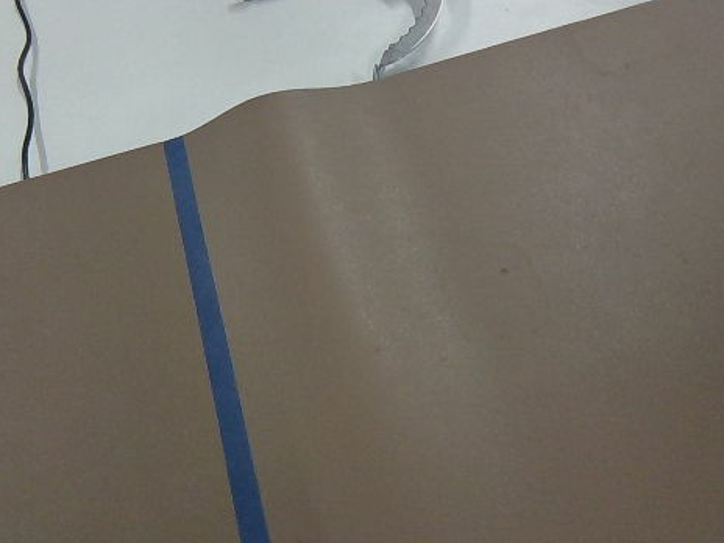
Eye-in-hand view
Query: Less than 0.11 m from the camera: is that where pixel (255, 518) is? Return a boolean.
Result: false
Query: In this picture, how far from the camera is pixel (584, 496)? (Unit: meters) A rough figure will do.
Result: 0.26
Query: What's the camera's distance to pixel (103, 169)? (Unit: meters) A rough figure will do.
Result: 0.34
Query: Give the 3D distance separating pixel (103, 169) and pixel (239, 30). (Unit: meters) A rough figure will do.
Result: 0.22
Query: Estimate depth: pixel (239, 30). (Unit: meters) A rough figure will do.
Result: 0.52
